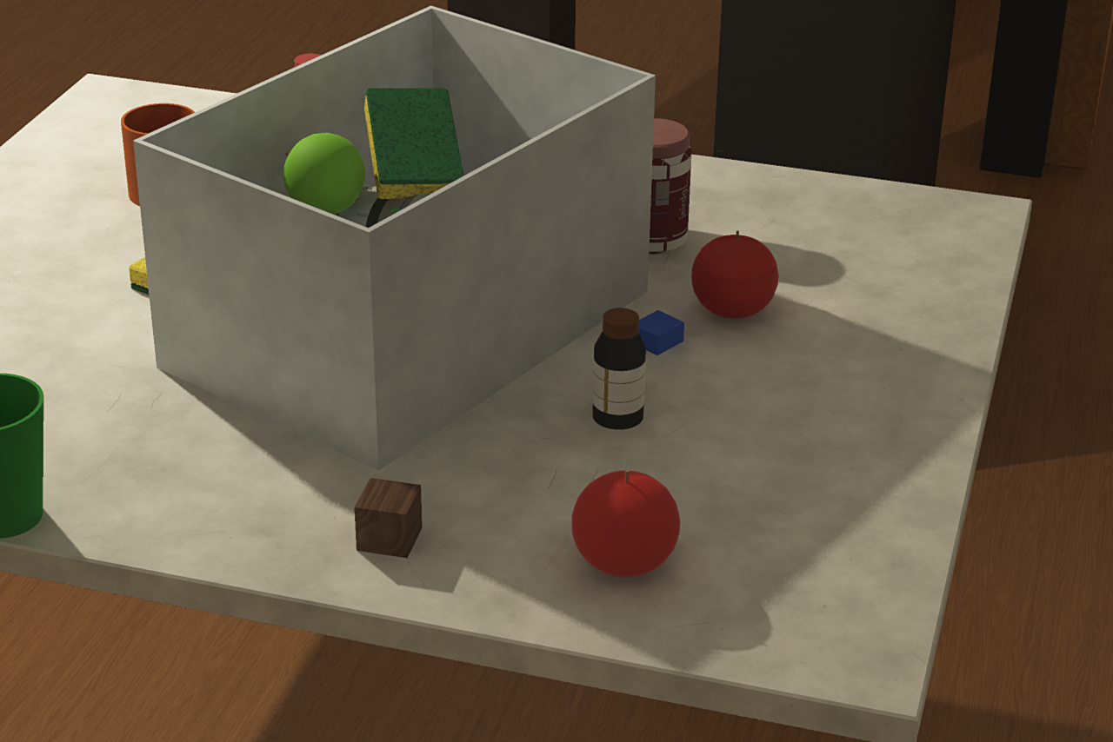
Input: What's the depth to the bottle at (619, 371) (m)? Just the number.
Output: 1.77
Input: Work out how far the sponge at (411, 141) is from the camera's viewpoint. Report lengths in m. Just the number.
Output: 1.85
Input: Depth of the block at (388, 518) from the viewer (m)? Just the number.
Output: 1.62
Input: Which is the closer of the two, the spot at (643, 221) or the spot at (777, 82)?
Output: spot at (643, 221)
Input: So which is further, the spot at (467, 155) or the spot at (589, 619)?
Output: spot at (467, 155)
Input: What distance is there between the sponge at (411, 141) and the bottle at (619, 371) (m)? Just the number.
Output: 0.28
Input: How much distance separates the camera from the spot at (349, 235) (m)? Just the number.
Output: 1.64
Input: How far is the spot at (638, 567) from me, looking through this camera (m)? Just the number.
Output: 1.59
